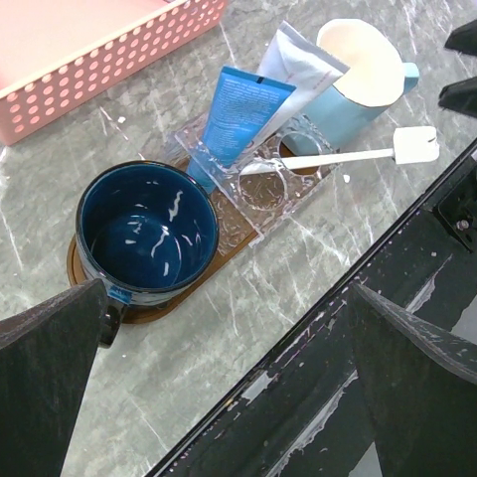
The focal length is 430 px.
Query: I want a half-size crop that includes the glossy dark blue mug. Which half do I discard, left or right?
Result: Right
Query: If the image gets a direction arrow showing which way the gripper must move to reach the glossy dark blue mug, does it point right or left?
Result: Left
